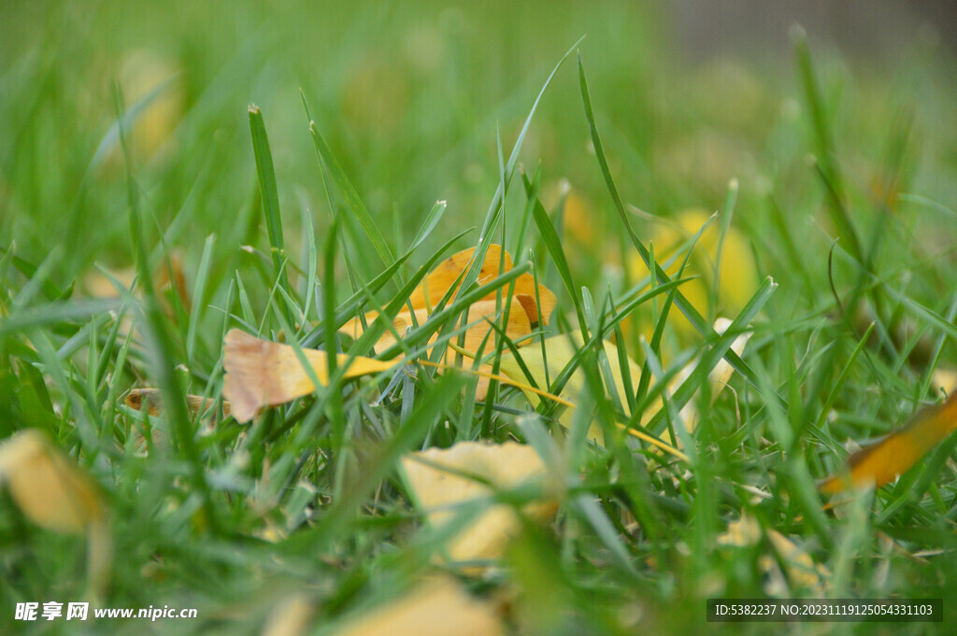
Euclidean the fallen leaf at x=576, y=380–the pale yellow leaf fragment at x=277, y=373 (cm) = 8
